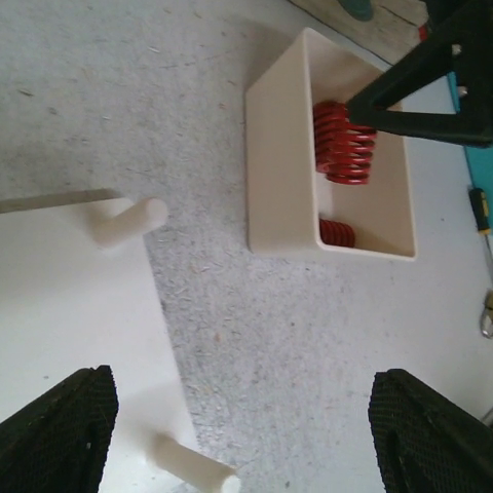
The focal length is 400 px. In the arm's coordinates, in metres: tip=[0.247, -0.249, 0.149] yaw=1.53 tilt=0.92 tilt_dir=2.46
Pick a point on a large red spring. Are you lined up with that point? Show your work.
Large red spring: at (344, 143)
Going straight down, the gripper lands at: (79, 370)
Error right in the picture: about 0.178 m
Error up in the picture: about 0.169 m
Picture right, in the arm's axes = (cos(yaw), sin(yaw)) = (cos(1.53), sin(1.53)) = (0.041, 0.999)
Picture up, in the arm's axes = (-sin(yaw), cos(yaw)) = (-0.999, 0.041)
Move = error right * picture right + error up * picture up = 0.178 * (0.041, 0.999) + 0.169 * (-0.999, 0.041) = (-0.162, 0.185) m
Goal = tip + move = (0.247, -0.249) + (-0.162, 0.185) = (0.085, -0.064) m
Distance to move = sqrt((-0.162)^2 + 0.185^2) = 0.246 m
Lined up (within 0.02 m)? 0.246 >= 0.02, so no
